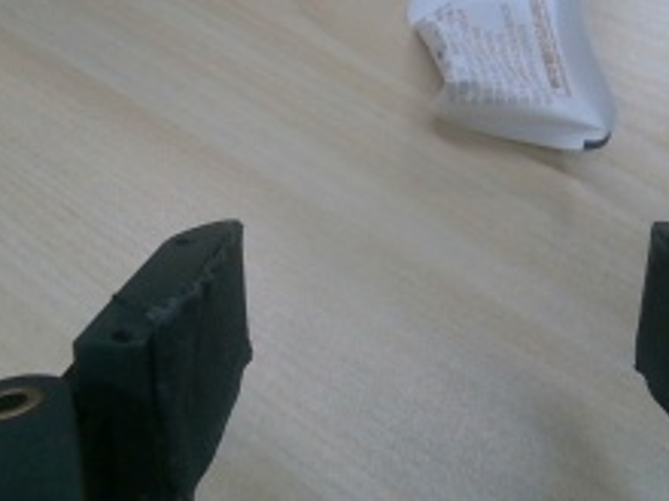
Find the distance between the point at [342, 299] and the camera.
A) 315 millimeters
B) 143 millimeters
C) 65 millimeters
B
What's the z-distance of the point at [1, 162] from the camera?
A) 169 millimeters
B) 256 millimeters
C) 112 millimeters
A
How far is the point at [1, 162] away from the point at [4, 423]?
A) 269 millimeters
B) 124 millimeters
B
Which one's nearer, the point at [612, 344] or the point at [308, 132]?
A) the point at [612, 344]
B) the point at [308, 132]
A
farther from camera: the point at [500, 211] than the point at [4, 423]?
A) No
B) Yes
B
